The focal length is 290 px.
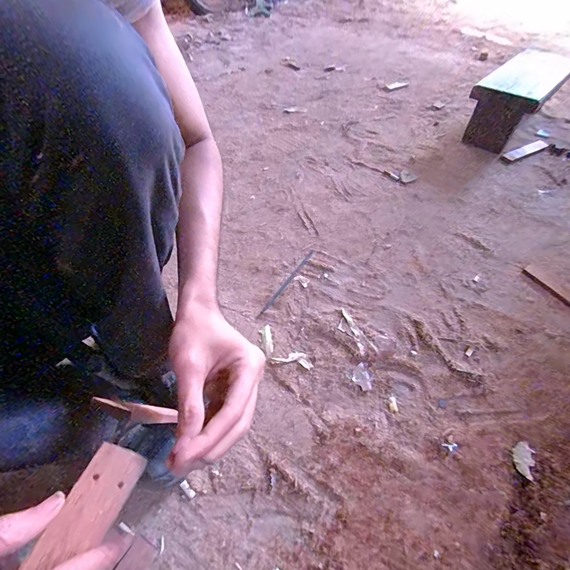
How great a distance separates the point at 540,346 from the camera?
541 millimetres

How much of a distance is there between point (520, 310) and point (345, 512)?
0.498m

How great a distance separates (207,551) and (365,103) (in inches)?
56.38

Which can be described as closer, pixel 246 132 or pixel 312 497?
pixel 312 497

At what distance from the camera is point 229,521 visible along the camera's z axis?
0.401 meters

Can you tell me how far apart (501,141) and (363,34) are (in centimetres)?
155.0

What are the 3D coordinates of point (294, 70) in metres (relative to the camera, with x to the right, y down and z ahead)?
(0.047, -1.075, 1.455)

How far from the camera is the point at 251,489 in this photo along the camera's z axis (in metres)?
0.422

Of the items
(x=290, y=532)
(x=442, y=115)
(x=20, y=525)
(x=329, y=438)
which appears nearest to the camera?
(x=20, y=525)

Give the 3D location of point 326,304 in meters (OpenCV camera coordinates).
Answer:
(0.088, 0.041, 0.606)

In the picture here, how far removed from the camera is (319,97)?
3.969 ft

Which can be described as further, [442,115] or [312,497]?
[442,115]

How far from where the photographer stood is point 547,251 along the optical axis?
660mm

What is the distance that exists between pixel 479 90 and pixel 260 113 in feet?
2.425

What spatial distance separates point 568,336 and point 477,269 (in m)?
0.193

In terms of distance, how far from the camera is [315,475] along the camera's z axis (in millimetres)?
430

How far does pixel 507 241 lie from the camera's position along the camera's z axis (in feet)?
2.307

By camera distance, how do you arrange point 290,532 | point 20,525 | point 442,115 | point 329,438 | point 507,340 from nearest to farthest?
1. point 20,525
2. point 290,532
3. point 329,438
4. point 507,340
5. point 442,115

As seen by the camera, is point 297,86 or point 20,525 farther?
point 297,86

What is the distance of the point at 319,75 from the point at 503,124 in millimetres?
909

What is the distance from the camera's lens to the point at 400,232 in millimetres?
725

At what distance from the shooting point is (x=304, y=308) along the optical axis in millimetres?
603

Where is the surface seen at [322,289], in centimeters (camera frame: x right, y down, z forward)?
(8.2, 0.9, 63.1)
